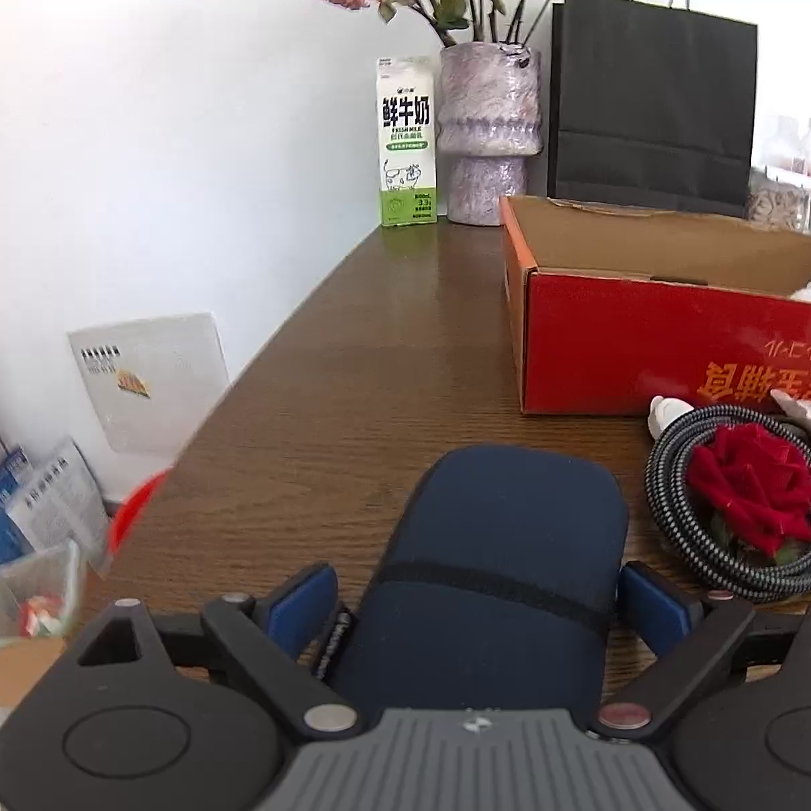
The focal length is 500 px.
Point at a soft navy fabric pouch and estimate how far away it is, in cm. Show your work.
Position in the image: (504, 556)
Opposite edges: (375, 571), (614, 608)
Span in the image = sqrt((614 - 375)^2 + (608 - 571)^2) = 242 px
Real span: about 6.5 cm
Distance = focal length * real span / span in the image = 500 * 6.5 / 242 = 13.4 cm
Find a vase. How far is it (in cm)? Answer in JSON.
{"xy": [487, 133], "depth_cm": 50.6}
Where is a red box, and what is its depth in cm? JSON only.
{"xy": [652, 348], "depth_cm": 21.1}
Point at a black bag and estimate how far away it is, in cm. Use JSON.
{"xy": [652, 106], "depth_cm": 47.9}
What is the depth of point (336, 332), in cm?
32.5
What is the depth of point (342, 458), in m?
0.216
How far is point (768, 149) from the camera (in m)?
0.570
